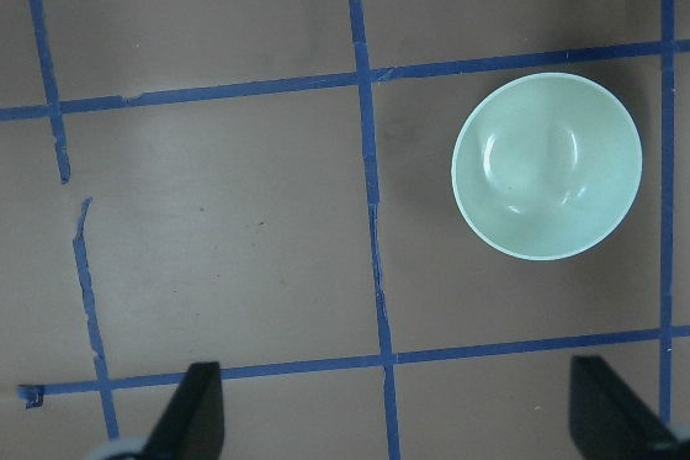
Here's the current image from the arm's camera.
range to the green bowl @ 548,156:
18.0 inches
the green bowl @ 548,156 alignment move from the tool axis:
5.7 inches right, then 1.3 inches up
